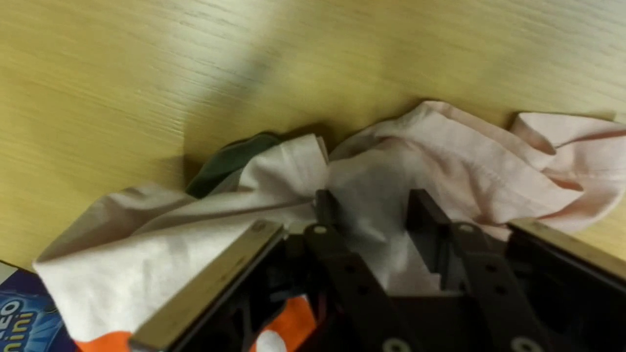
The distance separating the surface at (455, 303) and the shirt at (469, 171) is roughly 10.7 centimeters.
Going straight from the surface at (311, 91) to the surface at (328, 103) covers 1.1 centimeters.
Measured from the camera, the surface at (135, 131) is 22.0 centimeters away.
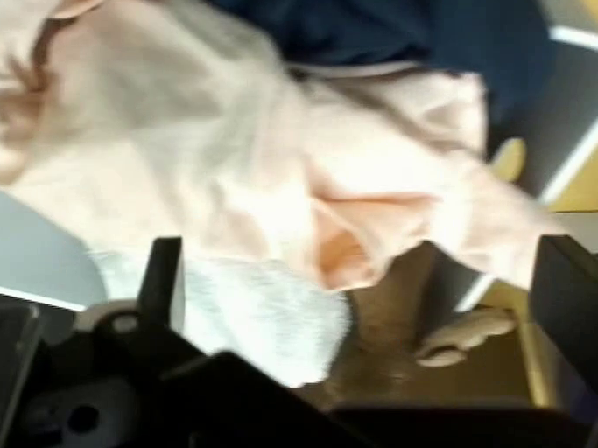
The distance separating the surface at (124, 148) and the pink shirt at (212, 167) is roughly 3.9 centimeters.
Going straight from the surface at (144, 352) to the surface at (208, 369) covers 1.5 centimeters.
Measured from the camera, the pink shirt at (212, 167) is 27.9 centimeters away.
